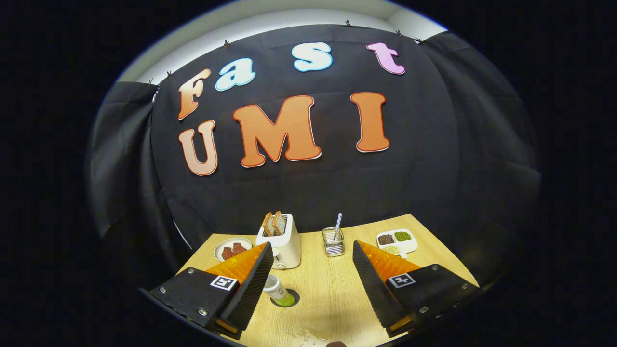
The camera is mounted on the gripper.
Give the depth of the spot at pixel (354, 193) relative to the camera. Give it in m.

about 0.690 m

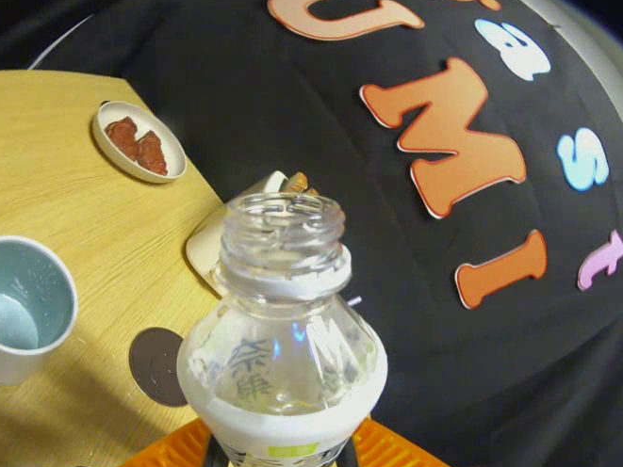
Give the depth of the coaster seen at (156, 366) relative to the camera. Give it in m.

about 0.255 m

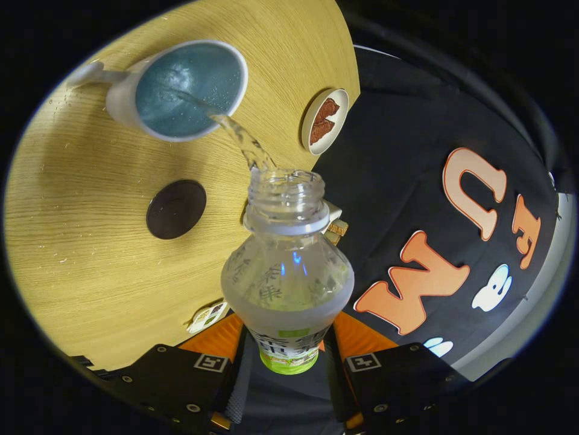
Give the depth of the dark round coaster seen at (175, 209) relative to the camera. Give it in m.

about 0.247 m

